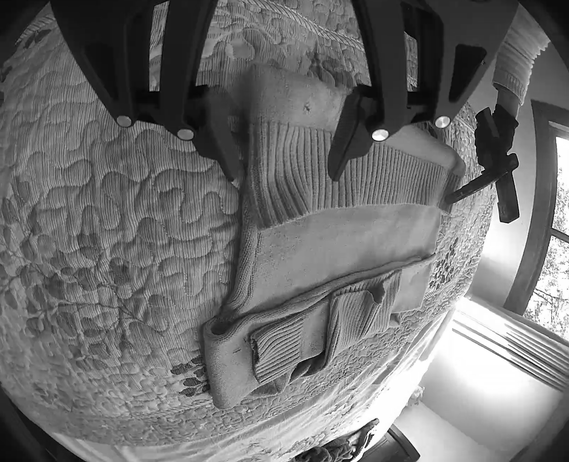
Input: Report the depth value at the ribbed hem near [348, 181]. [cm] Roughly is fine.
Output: About 22 centimeters
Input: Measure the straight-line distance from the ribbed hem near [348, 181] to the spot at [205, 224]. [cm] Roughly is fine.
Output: About 15 centimeters
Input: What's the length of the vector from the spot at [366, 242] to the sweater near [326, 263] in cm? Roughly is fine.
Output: About 7 centimeters
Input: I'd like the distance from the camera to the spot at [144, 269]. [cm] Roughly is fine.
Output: About 15 centimeters
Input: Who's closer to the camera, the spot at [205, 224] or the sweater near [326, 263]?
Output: The spot at [205, 224]
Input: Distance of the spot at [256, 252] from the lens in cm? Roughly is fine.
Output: About 19 centimeters
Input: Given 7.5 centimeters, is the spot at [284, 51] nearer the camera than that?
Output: No
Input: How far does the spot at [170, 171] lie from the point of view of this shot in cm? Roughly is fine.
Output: About 14 centimeters
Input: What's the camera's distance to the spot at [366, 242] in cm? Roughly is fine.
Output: About 29 centimeters
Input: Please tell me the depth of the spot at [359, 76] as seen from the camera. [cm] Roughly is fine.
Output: About 20 centimeters
